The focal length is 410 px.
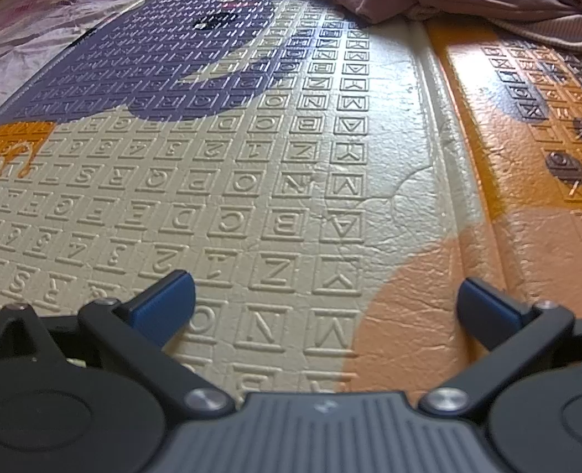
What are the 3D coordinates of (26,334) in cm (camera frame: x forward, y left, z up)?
(8.0, 6.2, -2.5)

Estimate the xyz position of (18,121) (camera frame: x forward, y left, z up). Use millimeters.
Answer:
(279, 231, 86)

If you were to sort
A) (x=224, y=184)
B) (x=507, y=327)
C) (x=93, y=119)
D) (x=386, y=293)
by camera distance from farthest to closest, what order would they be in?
(x=93, y=119) → (x=224, y=184) → (x=386, y=293) → (x=507, y=327)

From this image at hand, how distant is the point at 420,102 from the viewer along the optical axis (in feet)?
0.79

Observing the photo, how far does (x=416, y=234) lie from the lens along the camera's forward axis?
16.9 centimetres

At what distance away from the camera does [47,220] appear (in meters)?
0.19

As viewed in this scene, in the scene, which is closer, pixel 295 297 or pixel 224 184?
pixel 295 297

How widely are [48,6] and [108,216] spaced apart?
881 millimetres

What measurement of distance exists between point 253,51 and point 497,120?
20.1 cm

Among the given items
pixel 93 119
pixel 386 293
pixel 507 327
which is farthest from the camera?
pixel 93 119

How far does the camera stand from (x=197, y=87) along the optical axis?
0.903 feet

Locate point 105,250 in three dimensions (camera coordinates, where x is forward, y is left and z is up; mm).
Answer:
(177, 86, -8)

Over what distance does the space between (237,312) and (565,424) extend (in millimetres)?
119

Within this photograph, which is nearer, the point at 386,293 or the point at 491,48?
the point at 386,293

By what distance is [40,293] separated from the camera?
0.16 meters

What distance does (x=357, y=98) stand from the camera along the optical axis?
0.25m

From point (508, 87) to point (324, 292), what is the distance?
20.9cm

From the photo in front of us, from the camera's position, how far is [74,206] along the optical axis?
0.20 m

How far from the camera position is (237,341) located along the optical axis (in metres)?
0.14

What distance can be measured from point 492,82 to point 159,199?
0.768ft

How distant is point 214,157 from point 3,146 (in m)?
0.19

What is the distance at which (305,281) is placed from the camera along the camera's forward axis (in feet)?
0.52

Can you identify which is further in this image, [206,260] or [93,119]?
[93,119]
